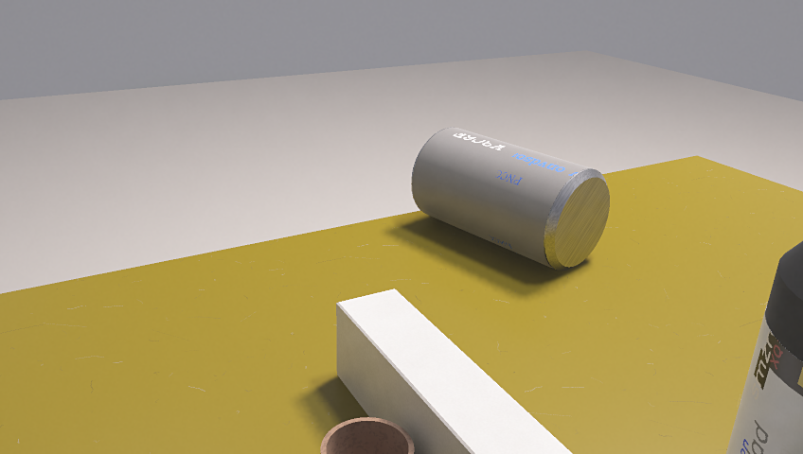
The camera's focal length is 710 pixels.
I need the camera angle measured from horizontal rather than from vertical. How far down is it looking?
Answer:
approximately 24°
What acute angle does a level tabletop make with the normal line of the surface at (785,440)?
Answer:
approximately 0°
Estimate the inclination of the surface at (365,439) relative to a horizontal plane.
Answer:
approximately 88°
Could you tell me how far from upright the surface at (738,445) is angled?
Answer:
approximately 0°
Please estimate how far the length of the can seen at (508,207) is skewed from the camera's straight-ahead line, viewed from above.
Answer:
approximately 44°
